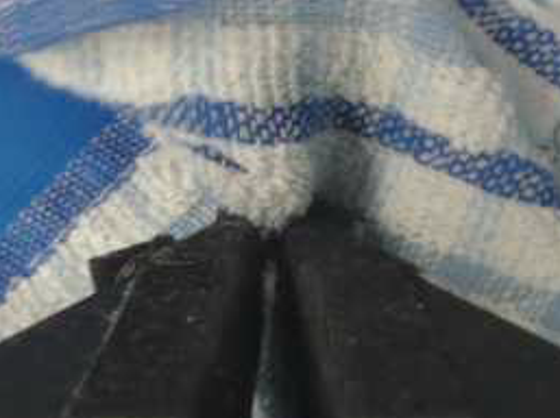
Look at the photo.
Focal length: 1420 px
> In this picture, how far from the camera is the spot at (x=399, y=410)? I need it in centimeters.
8.8 cm
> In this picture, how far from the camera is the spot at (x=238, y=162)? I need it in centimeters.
15.6 cm
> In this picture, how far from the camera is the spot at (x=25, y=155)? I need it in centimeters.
17.3 cm
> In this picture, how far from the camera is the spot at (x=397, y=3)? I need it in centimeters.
15.6 cm
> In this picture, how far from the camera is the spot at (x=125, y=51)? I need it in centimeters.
15.9 cm
